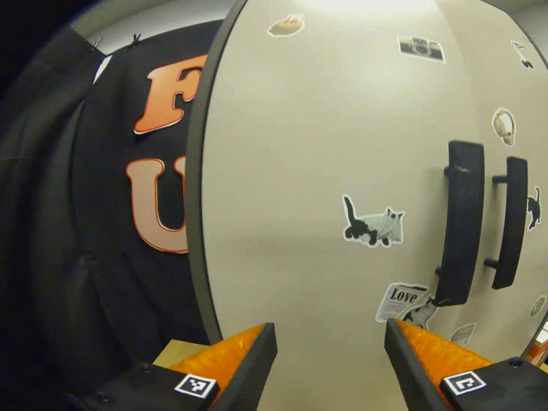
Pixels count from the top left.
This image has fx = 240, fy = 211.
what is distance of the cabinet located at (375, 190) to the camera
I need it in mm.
175 millimeters or so.

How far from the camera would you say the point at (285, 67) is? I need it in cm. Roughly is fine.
18 centimeters from the camera.

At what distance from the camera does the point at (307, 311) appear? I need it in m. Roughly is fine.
0.19 meters from the camera.

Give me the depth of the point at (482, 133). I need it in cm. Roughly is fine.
15 centimeters, roughly.

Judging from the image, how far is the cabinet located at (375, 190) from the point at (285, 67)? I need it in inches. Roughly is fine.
Best guess: 6 inches.

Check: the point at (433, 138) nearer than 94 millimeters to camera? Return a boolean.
False

